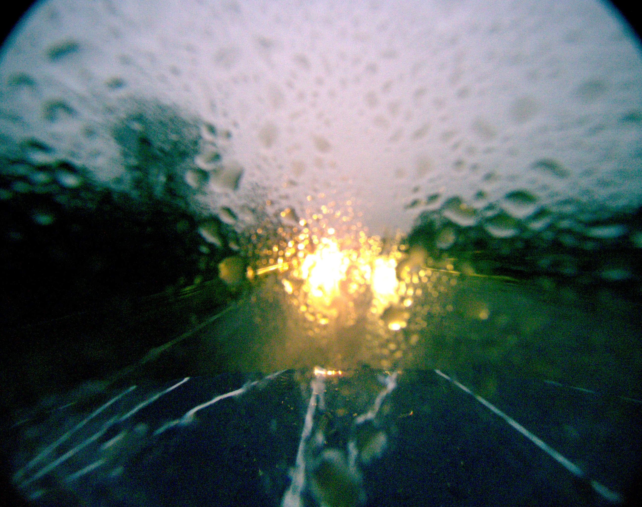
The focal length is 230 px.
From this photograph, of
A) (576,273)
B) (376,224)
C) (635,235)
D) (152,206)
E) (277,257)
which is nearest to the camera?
(376,224)

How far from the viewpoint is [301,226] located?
72.6 metres

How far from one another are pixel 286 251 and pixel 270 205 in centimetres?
2296

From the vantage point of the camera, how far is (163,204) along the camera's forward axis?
18627 millimetres

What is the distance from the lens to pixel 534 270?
10.6 meters

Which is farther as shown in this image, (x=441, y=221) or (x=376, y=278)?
(x=441, y=221)

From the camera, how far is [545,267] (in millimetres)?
10029

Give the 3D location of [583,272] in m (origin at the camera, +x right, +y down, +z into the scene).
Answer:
(9.89, 0.63, 8.53)

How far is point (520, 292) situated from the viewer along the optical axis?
831cm

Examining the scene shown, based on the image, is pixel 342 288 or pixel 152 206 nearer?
pixel 342 288

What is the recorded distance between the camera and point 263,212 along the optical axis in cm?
5704

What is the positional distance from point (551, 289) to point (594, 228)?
246 feet

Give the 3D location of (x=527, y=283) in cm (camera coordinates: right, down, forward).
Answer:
(898, 120, 984)

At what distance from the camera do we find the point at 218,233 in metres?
62.2

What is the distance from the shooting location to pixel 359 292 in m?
9.39

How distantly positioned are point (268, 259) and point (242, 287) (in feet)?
108

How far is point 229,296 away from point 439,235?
73.1 meters

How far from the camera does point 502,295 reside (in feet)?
104

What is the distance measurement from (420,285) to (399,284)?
0.99m

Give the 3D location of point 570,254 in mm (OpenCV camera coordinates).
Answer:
(10077, -69, 9172)

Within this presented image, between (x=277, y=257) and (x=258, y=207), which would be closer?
(x=277, y=257)

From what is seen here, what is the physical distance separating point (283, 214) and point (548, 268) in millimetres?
70231

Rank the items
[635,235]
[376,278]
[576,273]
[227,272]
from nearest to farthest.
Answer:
[576,273] → [376,278] → [227,272] → [635,235]
